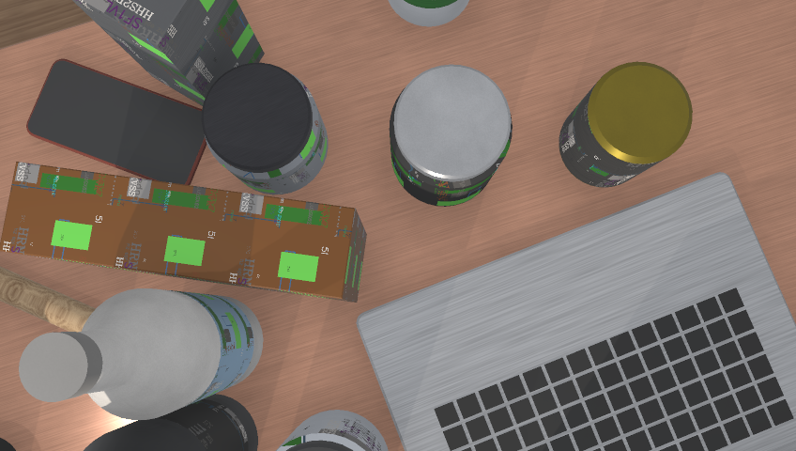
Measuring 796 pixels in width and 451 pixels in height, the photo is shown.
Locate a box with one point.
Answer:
[185, 231]

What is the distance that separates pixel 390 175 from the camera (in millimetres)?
651

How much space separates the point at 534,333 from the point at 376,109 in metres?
0.227

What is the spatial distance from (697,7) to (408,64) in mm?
254

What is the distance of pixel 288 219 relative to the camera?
0.483 m

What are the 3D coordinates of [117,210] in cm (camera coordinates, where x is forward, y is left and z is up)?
(48.4, 17.5, 0.9)

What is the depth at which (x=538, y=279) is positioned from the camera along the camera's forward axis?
62.9cm

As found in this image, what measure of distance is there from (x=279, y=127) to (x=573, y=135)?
224 millimetres

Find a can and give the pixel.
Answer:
(625, 124)

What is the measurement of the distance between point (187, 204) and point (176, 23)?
0.113 meters

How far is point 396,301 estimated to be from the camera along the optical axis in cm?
62.8

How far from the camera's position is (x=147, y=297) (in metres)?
0.443

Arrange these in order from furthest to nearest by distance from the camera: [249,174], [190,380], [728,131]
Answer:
[728,131]
[249,174]
[190,380]

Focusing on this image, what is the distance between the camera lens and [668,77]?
546 mm

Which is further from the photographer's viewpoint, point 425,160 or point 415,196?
point 415,196

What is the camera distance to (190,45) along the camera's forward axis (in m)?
0.520

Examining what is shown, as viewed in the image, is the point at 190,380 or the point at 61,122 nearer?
the point at 190,380

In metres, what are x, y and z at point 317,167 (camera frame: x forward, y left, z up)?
(0.630, 0.065, 0.047)

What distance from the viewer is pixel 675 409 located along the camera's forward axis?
2.019 ft
